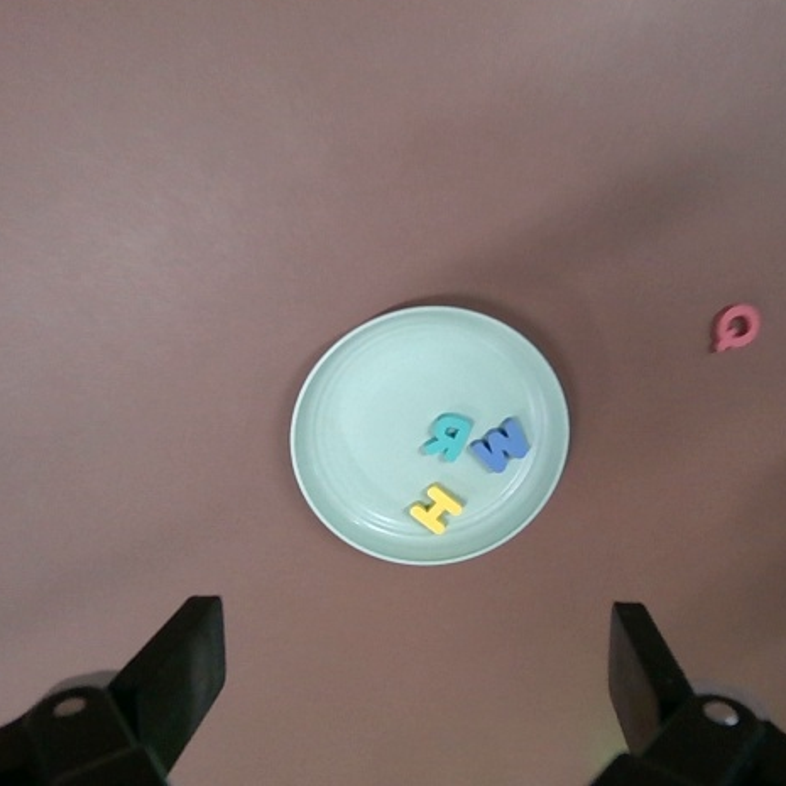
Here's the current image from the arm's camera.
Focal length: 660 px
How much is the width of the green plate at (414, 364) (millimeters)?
199mm.
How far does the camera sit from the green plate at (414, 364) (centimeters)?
47.3cm.
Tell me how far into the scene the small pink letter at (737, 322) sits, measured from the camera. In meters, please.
0.500m.
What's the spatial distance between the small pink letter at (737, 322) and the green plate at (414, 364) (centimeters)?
24.9cm.
